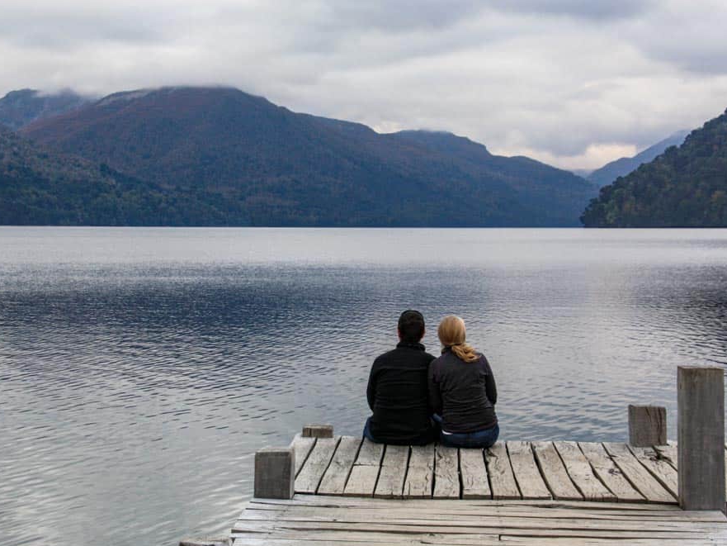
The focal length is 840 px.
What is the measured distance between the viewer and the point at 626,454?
37.1ft

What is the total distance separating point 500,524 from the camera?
8677 millimetres

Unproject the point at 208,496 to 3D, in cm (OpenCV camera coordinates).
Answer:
(-282, 406, 1519)

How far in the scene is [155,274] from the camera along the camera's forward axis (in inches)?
3064

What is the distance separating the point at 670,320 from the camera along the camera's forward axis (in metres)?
43.5

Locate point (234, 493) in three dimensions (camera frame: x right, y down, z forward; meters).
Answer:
(-2.37, 4.06, 15.41)

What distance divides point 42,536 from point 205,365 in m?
15.8

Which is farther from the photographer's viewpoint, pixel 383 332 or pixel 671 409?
pixel 383 332

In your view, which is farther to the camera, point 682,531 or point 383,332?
point 383,332

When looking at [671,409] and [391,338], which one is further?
[391,338]

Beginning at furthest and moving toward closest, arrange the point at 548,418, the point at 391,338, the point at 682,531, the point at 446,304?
the point at 446,304 > the point at 391,338 > the point at 548,418 > the point at 682,531

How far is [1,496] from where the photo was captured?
48.9 ft

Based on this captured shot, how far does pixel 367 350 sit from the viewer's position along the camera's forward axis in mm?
33117

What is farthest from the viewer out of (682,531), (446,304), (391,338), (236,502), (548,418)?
(446,304)

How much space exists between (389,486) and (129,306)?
41.6 meters

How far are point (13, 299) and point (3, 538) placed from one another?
4268 cm

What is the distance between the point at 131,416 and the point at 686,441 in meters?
15.5

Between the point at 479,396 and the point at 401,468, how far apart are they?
1.50m

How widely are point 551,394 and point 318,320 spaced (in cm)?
2003

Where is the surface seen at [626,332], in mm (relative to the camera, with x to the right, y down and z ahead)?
(12331, 2786, 39619)

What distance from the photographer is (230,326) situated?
4015 centimetres

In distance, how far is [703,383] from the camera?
29.4 ft

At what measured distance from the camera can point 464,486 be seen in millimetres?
9867
